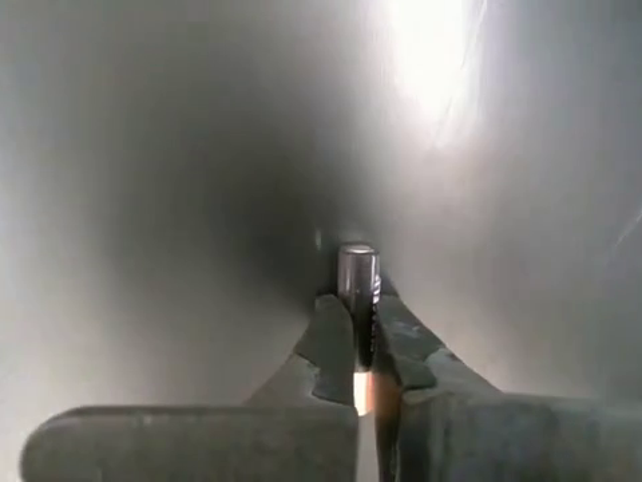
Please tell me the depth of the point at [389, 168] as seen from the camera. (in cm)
10.4
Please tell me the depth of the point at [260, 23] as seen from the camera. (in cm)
9.6
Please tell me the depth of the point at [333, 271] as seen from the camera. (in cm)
11.1
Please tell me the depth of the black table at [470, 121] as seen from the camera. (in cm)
10.2
